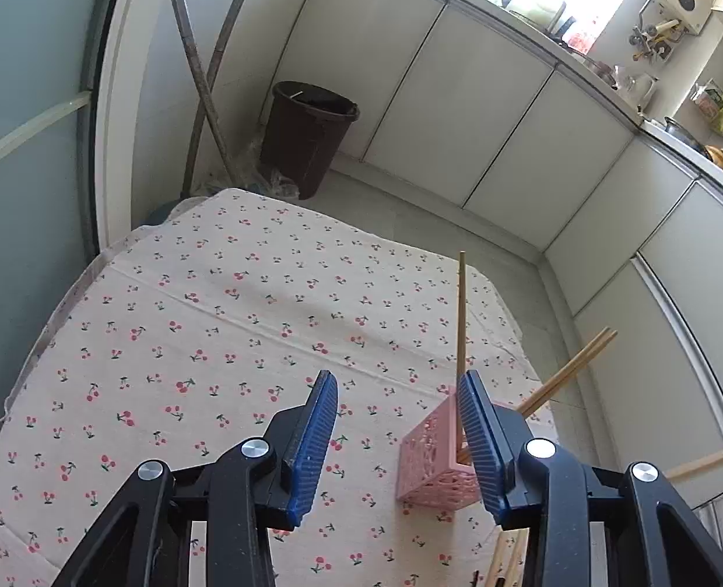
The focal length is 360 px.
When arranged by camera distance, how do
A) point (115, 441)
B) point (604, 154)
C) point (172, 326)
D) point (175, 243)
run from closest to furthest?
point (115, 441)
point (172, 326)
point (175, 243)
point (604, 154)

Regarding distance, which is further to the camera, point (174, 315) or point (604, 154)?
point (604, 154)

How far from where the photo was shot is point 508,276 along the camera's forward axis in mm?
1241

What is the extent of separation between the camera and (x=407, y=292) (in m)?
0.500

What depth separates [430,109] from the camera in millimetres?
1034

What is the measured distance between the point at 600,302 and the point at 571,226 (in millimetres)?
389

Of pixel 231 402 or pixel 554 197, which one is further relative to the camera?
pixel 554 197

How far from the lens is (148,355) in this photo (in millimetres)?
296

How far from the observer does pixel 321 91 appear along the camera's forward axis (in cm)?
99.0

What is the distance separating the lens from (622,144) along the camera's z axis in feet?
3.147

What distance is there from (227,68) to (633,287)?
1.220 meters

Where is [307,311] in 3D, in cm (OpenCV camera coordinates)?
(-6.2, 2.0, 40.8)

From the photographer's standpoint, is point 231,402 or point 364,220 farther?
point 364,220

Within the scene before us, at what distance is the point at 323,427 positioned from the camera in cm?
9.8

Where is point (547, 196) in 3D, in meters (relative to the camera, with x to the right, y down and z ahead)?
(0.678, -0.363, 1.166)

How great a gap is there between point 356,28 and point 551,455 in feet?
3.862

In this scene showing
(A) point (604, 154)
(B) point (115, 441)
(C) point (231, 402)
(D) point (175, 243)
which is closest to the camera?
(B) point (115, 441)

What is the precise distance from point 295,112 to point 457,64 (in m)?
0.524

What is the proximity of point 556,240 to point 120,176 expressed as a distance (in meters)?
1.409

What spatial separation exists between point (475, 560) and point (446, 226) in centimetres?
117.3

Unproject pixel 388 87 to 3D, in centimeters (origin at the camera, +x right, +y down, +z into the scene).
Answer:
(7.1, -65.3, 100.4)

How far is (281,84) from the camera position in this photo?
2.913 ft

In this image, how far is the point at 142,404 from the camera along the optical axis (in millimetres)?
263
